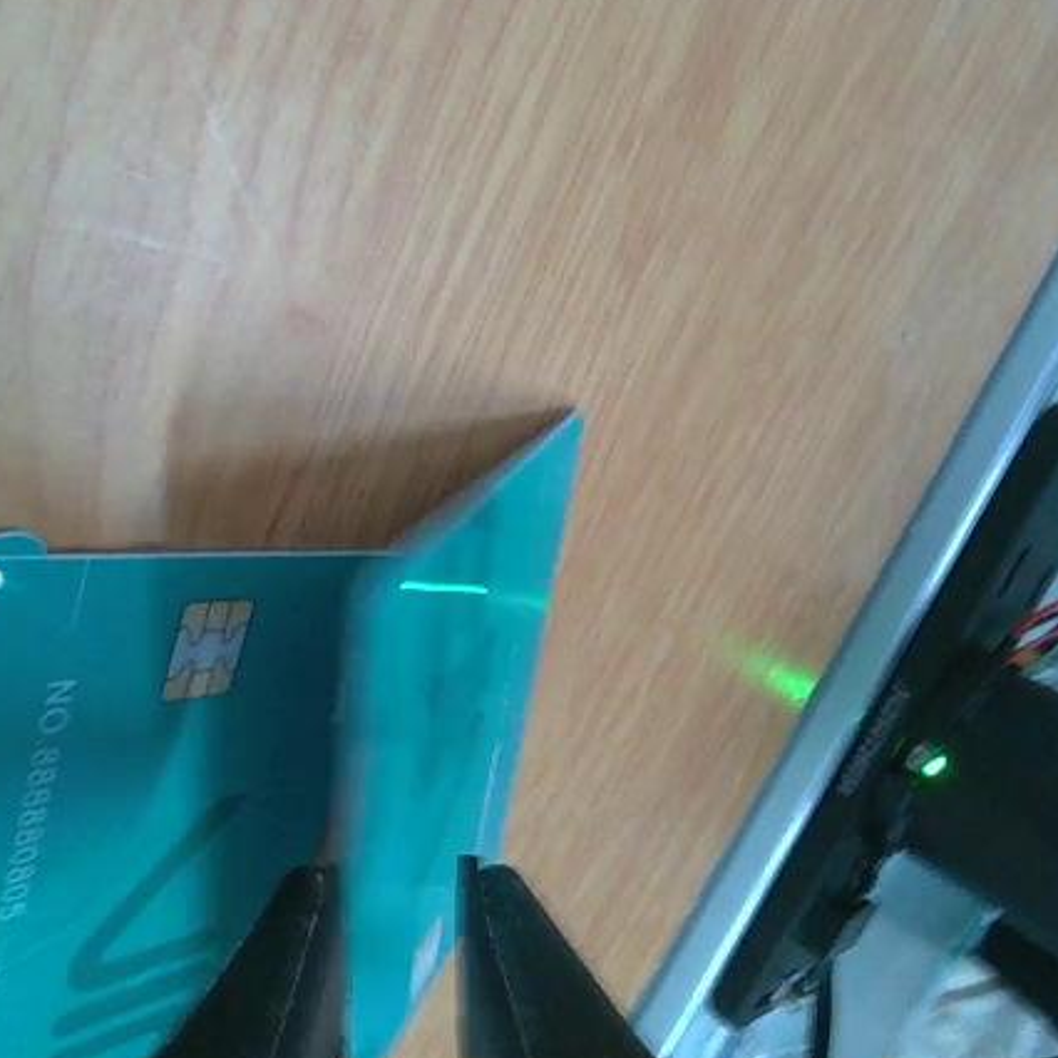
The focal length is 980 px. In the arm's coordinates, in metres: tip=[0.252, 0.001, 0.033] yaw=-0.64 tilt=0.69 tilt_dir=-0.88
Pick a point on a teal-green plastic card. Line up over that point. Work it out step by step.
Teal-green plastic card: pixel (120, 766)
Spot straight below the gripper: (266, 770)
Offset right in the image ≈ -0.016 m
Offset up in the image ≈ 0.012 m
Image right, in the arm's axes = (cos(yaw), sin(yaw)) = (cos(-0.64), sin(-0.64)) = (0.802, -0.597)
Image up, in the arm's axes = (-sin(yaw), cos(yaw)) = (0.597, 0.802)
Move = offset right × image right + offset up × image up = -0.016 × (0.802, -0.597) + 0.012 × (0.597, 0.802) = (-0.006, 0.019) m
Goal = tip + move = (0.252, 0.001) + (-0.006, 0.019) = (0.246, 0.020) m
Length of the move = √((-0.006)² + 0.019²) = 0.01992 m
Lined up before the move (within 0.02 m)? 0.01992 < 0.02, so yes
